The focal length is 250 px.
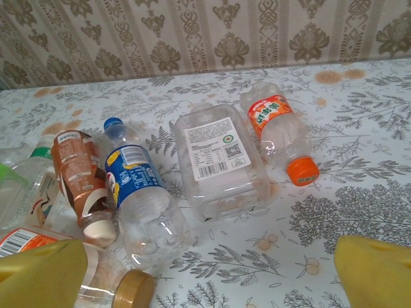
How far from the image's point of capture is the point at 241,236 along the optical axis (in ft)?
0.855

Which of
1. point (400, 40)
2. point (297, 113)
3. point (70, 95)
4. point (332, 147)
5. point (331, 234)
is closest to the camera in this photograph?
point (331, 234)

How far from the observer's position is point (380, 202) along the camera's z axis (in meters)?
0.256

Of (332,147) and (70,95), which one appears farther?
(70,95)

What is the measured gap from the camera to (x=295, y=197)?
0.278 meters

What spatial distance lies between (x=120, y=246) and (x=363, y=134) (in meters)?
0.326

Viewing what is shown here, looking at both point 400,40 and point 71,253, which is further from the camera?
point 400,40

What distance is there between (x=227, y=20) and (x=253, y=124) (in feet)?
0.800

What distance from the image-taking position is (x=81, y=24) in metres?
0.507

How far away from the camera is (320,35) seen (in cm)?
43.7

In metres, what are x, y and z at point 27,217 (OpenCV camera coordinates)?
(-0.203, 0.072, 0.280)

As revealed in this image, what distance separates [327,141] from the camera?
0.321m

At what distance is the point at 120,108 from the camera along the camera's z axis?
470 mm

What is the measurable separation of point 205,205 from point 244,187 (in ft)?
0.138

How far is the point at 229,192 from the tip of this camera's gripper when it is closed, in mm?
150

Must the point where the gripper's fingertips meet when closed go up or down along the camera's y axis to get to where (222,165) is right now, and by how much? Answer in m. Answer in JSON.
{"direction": "up", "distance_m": 0.024}

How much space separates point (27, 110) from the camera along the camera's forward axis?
54.3 cm

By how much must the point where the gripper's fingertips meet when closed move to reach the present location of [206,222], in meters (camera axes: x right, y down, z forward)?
(-0.002, 0.041, 0.186)

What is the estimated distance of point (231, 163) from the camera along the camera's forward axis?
26.1 cm

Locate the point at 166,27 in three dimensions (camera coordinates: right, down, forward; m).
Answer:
(-0.080, -0.243, 0.480)

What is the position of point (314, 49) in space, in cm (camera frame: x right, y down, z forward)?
(19.7, -19.2, 45.6)

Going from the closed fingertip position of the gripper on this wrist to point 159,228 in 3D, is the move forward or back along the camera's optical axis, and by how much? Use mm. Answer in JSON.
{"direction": "forward", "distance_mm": 136}

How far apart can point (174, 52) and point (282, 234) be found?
1.363ft

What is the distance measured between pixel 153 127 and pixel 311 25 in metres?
0.323

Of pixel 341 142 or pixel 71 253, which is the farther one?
pixel 341 142

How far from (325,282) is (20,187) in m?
0.362

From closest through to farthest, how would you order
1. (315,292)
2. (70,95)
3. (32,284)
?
(32,284) → (315,292) → (70,95)
